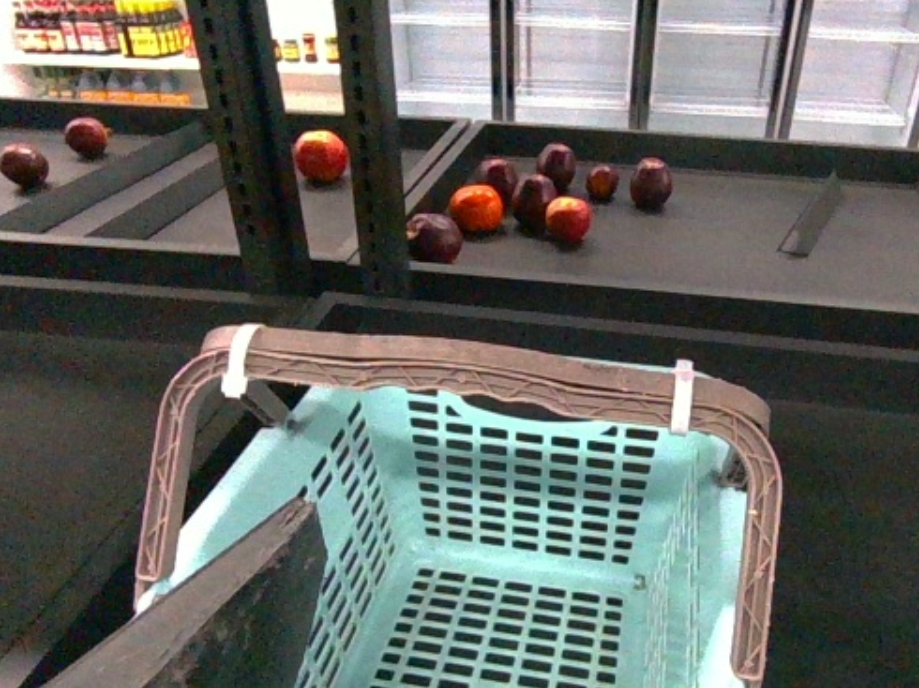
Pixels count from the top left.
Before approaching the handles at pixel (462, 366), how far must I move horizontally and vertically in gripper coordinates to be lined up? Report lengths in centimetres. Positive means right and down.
[-5.0, 10.1]
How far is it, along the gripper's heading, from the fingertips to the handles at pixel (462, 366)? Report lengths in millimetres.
217
